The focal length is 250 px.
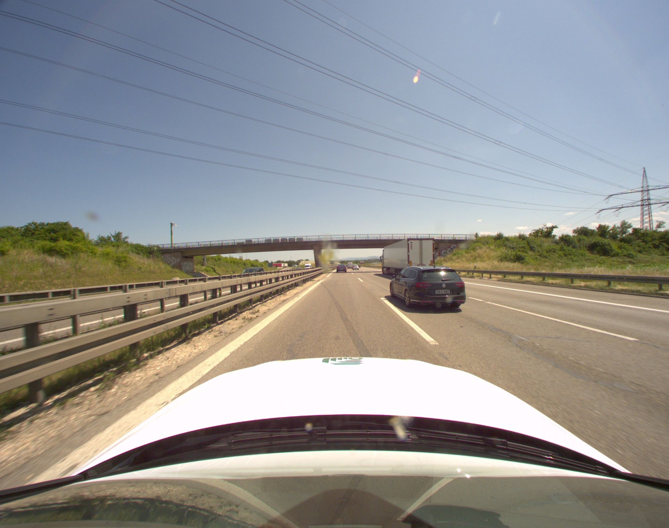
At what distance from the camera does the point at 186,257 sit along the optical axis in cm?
5246

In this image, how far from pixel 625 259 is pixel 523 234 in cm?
1500

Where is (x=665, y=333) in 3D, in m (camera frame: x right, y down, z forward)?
(6.77, 1.45, 5.19)

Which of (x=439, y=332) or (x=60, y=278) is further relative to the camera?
(x=60, y=278)

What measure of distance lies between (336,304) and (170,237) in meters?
64.2

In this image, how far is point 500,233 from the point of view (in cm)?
4560

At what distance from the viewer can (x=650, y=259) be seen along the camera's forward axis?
42772mm

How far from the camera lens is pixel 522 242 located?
42.1 m

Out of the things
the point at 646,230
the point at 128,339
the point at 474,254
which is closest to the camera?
the point at 128,339

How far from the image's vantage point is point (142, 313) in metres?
7.94

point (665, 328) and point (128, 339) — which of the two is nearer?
point (128, 339)

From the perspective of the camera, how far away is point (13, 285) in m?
22.2

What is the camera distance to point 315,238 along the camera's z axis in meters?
48.8

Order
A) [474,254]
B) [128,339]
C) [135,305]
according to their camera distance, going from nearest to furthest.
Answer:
1. [128,339]
2. [135,305]
3. [474,254]

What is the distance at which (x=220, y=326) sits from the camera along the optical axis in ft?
21.8

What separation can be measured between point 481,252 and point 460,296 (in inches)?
1502

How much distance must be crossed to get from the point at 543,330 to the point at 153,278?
4658 centimetres

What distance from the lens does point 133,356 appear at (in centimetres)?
398

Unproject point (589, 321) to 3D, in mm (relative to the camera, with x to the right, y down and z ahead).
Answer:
(6354, 1469, 6354)

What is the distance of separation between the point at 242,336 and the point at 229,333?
0.50 m

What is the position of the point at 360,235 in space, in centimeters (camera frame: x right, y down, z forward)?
(417, -515, 4877)

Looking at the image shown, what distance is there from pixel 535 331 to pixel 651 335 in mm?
2021

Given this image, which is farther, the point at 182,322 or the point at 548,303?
the point at 548,303
